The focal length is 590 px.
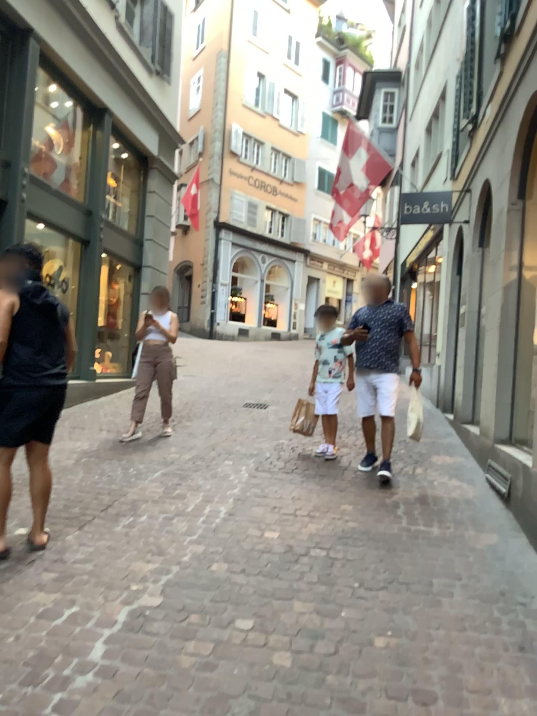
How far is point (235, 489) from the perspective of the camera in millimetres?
4234

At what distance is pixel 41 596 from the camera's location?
2645 mm

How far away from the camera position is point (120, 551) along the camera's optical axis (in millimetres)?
3145

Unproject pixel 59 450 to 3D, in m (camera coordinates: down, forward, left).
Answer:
(0.84, 4.97, 1.75)

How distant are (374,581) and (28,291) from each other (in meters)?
2.32

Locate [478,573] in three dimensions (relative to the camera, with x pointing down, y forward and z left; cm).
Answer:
(115, 305, -108)

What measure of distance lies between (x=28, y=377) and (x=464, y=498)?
9.97ft

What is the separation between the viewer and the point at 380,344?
4898 millimetres

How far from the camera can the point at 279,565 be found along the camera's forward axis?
3064mm

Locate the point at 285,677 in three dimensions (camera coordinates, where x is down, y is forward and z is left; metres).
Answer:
(1.17, 2.12, -0.06)

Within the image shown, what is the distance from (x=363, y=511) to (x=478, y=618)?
1.34 meters

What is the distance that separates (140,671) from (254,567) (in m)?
0.97

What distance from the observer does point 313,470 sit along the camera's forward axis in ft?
15.8

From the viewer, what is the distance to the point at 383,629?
8.09 ft

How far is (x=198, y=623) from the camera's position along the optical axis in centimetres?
246

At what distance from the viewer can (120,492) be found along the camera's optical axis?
4059mm

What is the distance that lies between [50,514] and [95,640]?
1480 millimetres
